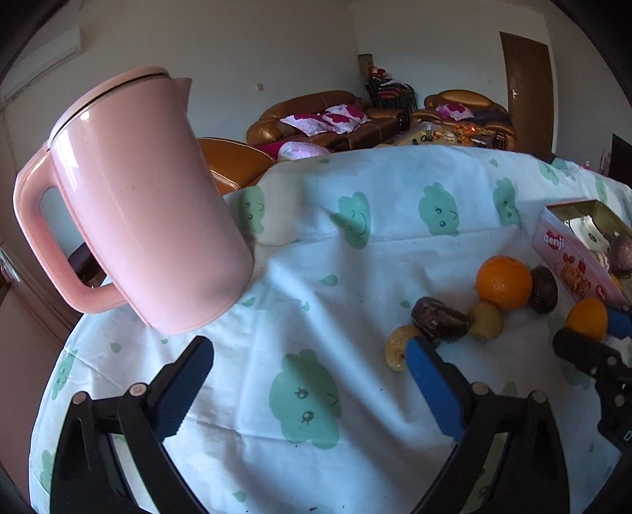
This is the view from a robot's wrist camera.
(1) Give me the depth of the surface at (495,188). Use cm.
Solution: 19.9
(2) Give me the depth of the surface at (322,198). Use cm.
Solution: 24.4
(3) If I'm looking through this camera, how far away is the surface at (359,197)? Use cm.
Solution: 23.4
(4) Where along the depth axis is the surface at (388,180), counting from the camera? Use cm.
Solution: 23.2
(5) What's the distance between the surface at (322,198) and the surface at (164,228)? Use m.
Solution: 0.158
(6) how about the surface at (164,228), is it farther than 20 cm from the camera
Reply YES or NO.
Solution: NO.
